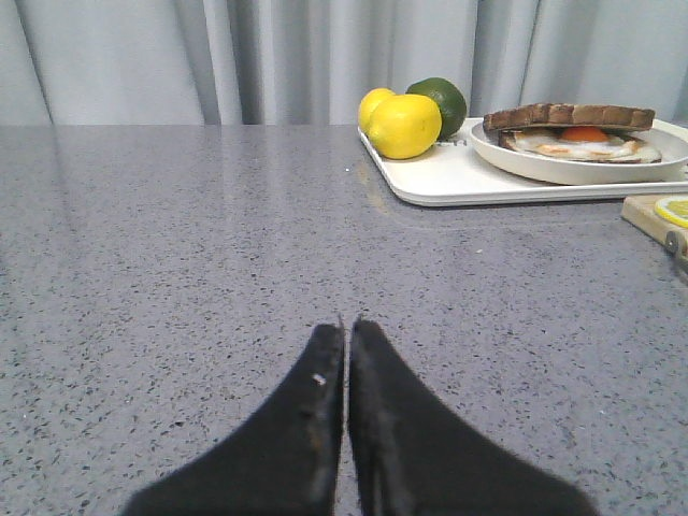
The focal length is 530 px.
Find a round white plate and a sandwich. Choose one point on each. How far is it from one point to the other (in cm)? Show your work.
Round white plate: pixel (529, 166), depth ≈ 45.1 cm
Sandwich: pixel (586, 133), depth ≈ 50.0 cm
Gap across the image ≈ 7.9 cm
Depth gap = 50.0 - 45.1 = 4.9 cm
Distance = √(gap across the image² + depth gap²) = √(7.9² + 4.9²) = 9.3 cm
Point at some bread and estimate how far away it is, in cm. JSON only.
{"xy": [533, 115], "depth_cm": 47.3}
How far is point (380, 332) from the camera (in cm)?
11.3
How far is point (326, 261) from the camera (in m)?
0.331
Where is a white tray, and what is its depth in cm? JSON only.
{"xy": [449, 176], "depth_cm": 48.5}
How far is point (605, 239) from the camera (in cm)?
36.2
